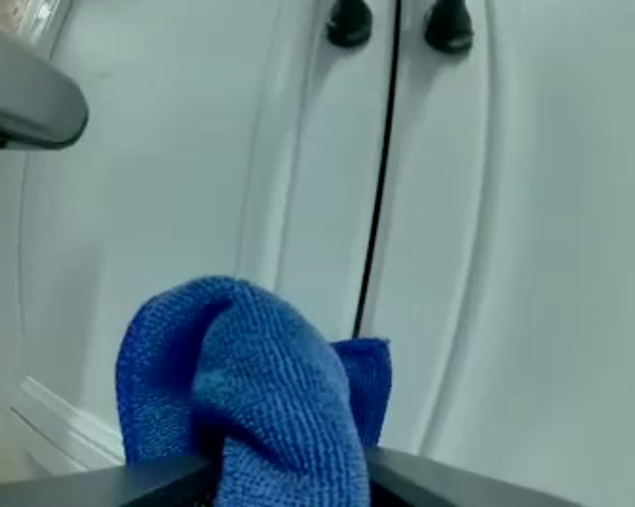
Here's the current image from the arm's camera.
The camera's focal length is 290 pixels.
Relative to the camera, the blue cloth at (253, 428) sits at a depth of 4.7 cm.
The real-world distance between the blue cloth at (253, 428) and point (428, 192) is approximately 8.8 cm.
Point (464, 414) appears at a camera distance of 9.2 cm.
